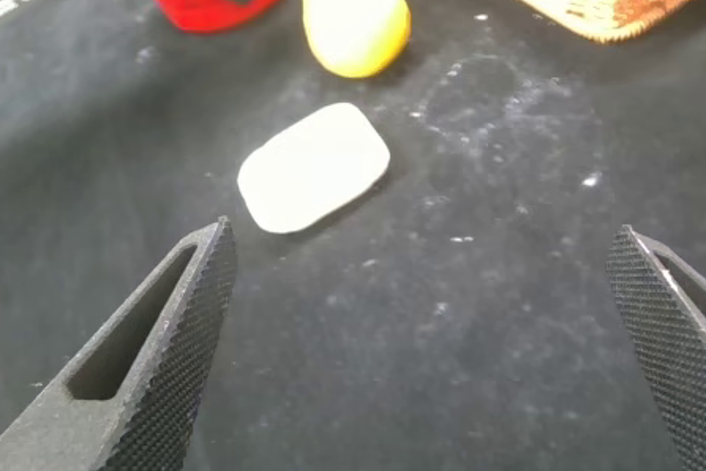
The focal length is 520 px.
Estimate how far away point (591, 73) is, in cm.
30.3
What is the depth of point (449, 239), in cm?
27.5
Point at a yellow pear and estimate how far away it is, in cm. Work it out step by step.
Pixel: (357, 15)
Opposite edges: (305, 27), (409, 27)
Span in the image = 409 - 305 = 104 px
True span ≈ 7.0 cm
Distance from the camera = focal length * true span / span in the image = 520 * 7.0 / 104 = 35.0 cm
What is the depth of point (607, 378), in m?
0.218
